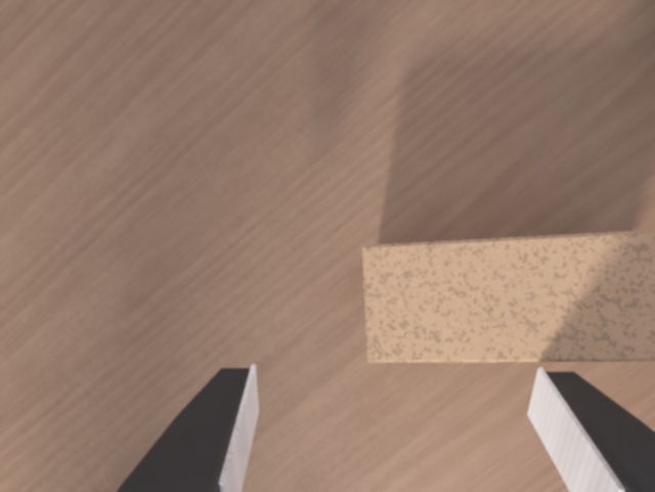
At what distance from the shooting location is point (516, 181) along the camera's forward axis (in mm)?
160

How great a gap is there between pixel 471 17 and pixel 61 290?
0.670ft

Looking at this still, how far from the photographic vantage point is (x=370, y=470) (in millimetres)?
167

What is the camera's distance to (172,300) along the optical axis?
0.602 feet

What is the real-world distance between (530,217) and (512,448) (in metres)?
0.08

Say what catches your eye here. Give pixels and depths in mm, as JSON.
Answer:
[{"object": "box", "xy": [512, 299], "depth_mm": 108}]

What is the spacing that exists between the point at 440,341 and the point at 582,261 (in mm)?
39

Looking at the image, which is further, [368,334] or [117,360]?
[117,360]

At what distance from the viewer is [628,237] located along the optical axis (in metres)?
0.10

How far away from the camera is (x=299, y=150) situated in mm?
175

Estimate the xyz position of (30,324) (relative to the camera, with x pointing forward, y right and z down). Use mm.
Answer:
(196, -134, 35)

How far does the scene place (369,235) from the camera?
0.17 metres

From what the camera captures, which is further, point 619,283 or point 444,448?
point 444,448

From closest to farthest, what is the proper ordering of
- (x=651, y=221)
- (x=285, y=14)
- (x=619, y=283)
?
(x=619, y=283)
(x=651, y=221)
(x=285, y=14)

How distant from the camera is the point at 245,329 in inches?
6.98

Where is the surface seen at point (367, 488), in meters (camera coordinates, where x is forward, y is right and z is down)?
(0.167, 0.015, 0.093)

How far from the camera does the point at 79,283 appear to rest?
19.2cm

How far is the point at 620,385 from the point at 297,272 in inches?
4.82
